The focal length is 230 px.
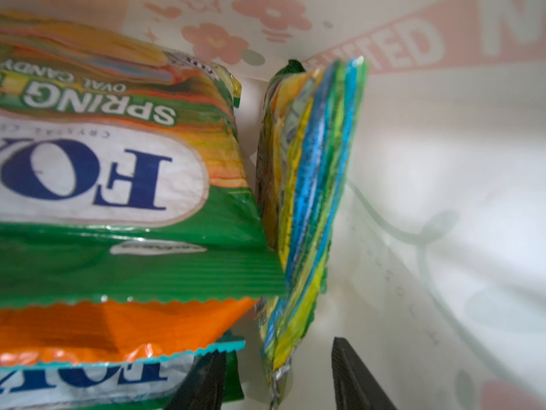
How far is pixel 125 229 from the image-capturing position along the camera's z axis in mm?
69

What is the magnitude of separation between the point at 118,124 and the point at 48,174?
0.025 meters

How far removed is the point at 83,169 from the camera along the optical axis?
71 millimetres

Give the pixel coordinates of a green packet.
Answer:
(103, 178)

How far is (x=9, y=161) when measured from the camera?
66 millimetres

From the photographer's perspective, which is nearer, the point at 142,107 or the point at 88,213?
the point at 88,213

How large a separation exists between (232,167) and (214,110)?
0.030 metres

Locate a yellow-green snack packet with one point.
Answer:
(309, 195)

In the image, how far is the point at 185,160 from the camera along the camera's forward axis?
85 millimetres

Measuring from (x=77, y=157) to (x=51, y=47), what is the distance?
5.5 centimetres

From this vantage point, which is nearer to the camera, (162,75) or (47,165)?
(47,165)

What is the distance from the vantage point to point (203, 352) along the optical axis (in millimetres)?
72

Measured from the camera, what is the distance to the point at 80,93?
0.279 ft

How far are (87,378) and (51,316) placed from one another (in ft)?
0.156

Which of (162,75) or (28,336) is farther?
(162,75)

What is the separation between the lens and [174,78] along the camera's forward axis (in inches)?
4.25

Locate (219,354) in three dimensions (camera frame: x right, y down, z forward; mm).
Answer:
(-19, 49, 78)

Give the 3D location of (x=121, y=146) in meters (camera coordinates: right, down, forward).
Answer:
(-0.050, -0.018, 0.078)

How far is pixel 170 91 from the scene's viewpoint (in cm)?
10.1
